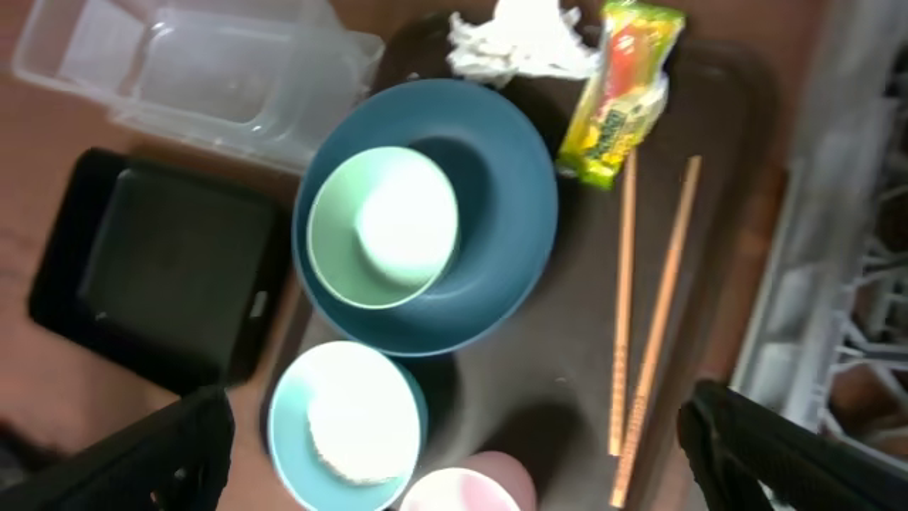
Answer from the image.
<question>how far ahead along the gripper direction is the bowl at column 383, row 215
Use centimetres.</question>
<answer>Approx. 28.7cm</answer>
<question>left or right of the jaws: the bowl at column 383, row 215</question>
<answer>Left</answer>
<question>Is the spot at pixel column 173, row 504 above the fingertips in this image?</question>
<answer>No</answer>
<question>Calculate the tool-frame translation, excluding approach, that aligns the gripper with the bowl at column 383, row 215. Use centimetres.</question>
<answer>5.6cm to the left, 5.8cm down</answer>
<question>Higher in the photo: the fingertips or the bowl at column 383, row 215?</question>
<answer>The bowl at column 383, row 215</answer>
